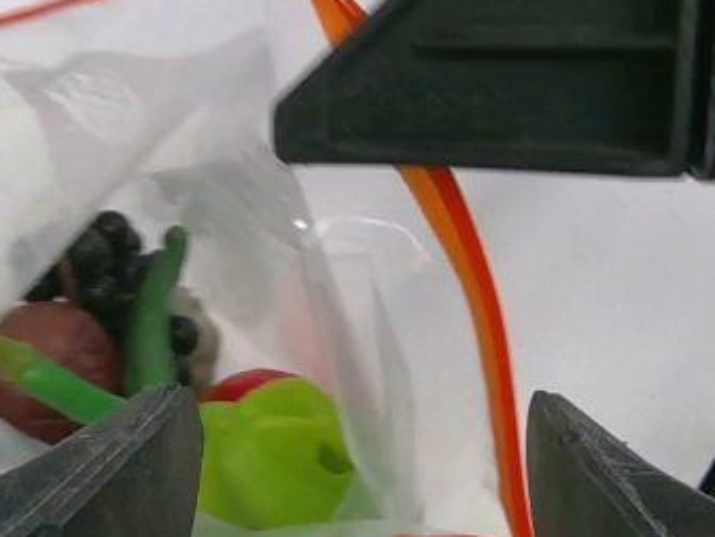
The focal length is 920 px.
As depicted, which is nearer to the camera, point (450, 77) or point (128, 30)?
point (450, 77)

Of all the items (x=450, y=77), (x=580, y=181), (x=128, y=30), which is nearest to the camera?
(x=450, y=77)

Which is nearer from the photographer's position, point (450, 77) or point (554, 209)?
point (450, 77)

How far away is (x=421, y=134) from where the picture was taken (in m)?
0.181

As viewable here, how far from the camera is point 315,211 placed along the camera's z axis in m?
0.495

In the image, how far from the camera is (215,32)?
1.728 ft

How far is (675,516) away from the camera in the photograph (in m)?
0.089

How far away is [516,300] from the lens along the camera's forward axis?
1.702ft

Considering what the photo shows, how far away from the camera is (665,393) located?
0.528m

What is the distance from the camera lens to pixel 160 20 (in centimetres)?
51.7

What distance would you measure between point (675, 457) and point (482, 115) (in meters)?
0.392

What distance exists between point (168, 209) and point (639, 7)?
33.7 cm

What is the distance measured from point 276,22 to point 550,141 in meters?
0.396

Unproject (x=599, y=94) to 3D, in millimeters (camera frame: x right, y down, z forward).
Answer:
(46, -33, 173)

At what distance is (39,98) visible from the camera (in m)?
0.471

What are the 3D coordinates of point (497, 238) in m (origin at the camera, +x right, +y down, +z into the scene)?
(0.081, -0.017, 0.532)

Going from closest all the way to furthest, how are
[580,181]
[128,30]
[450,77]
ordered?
[450,77] → [128,30] → [580,181]

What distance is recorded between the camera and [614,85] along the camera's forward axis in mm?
172

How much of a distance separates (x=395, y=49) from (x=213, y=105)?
340 millimetres

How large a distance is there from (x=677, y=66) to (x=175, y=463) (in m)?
0.108

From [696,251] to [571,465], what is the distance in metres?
0.516

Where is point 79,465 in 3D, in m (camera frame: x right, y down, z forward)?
(-0.032, 0.023, 0.105)
